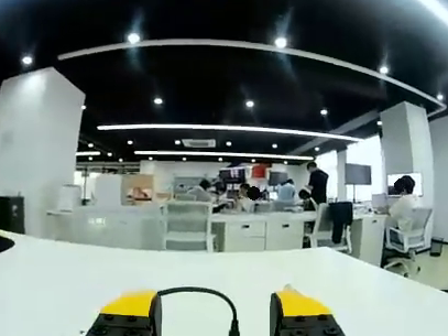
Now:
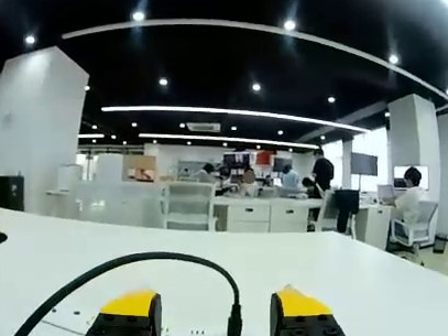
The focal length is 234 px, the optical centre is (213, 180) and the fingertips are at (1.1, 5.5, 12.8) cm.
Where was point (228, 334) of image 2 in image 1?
out of view
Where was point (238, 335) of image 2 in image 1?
out of view
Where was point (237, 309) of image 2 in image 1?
[235, 323]
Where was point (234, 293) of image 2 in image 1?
[233, 311]
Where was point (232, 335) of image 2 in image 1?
out of view
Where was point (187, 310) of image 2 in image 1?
[190, 322]
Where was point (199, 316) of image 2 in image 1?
[201, 329]
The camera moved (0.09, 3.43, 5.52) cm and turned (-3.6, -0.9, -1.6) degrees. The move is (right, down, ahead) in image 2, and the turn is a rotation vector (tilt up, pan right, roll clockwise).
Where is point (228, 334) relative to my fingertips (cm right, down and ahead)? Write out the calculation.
Match in image 1: out of view, so can't triangulate
Estimated depth ~ 22.5 cm
Right of the camera ~ 1.7 cm
Down from the camera ~ 17.6 cm
Offset = (right, down, depth) - fingertips = (1.7, 17.6, 22.5) - (1.1, 5.5, 12.8) = (0.6, 12.1, 9.7) cm
Between the fingers? no
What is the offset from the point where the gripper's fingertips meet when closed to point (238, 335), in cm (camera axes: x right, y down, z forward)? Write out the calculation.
Match in image 1: out of view, so can't triangulate
Estimated depth ~ 22.2 cm
Right of the camera ~ 2.8 cm
Down from the camera ~ 17.6 cm
Offset = (right, down, depth) - fingertips = (2.8, 17.6, 22.2) - (1.1, 5.5, 12.8) = (1.7, 12.1, 9.4) cm
Between the fingers? no
